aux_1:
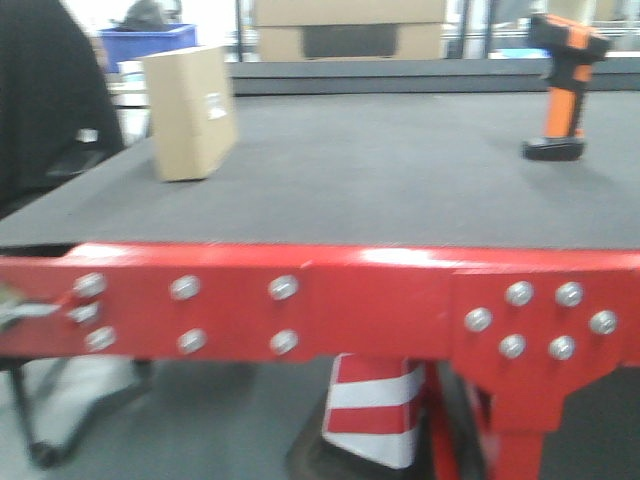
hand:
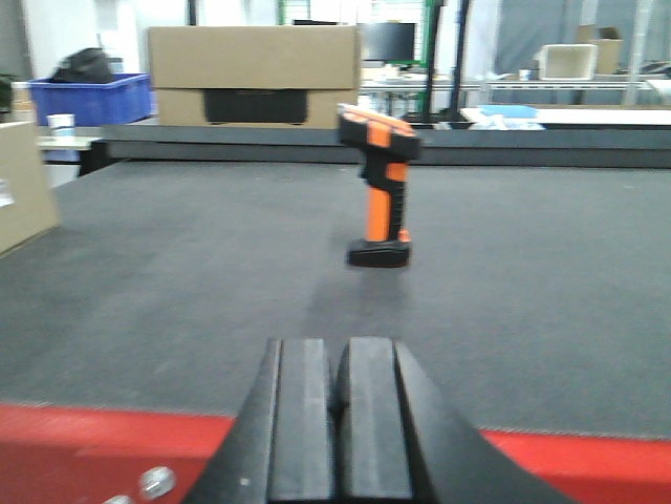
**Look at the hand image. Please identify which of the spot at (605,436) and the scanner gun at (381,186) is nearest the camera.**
The spot at (605,436)

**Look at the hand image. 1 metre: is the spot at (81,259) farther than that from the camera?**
No

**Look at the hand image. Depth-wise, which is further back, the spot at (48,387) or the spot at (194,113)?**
The spot at (194,113)

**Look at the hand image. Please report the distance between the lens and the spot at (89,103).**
1.849 metres

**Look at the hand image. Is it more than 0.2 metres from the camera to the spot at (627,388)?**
Yes

